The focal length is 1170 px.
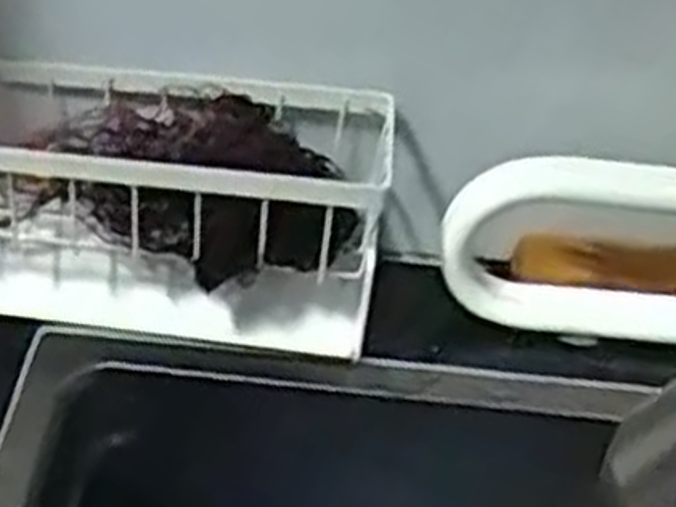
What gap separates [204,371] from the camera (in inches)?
22.98

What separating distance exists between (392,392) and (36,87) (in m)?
0.239

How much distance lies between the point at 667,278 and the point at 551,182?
3.92 inches

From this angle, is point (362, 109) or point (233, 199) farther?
point (362, 109)

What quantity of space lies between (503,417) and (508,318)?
0.056m

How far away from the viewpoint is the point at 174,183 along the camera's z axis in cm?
53.6

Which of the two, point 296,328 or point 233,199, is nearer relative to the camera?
point 233,199

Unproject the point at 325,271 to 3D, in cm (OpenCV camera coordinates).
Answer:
(-0.7, 0.9, 56.6)

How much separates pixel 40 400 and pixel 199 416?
0.280ft

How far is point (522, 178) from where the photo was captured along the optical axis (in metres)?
0.577

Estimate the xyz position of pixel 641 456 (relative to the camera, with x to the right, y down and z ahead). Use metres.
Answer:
(0.056, 0.039, 0.235)

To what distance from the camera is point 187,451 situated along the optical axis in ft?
1.993

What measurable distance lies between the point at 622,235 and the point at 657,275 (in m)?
0.040

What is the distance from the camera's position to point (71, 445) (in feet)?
1.993

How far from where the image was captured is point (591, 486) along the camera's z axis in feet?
1.929

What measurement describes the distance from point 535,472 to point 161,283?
20.5cm

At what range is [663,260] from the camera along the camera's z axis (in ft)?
2.045

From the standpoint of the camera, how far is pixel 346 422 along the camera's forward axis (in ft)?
1.949

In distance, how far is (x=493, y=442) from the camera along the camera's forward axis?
0.590 meters

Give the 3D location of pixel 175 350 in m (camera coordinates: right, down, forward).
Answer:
(-0.080, 0.048, 0.580)
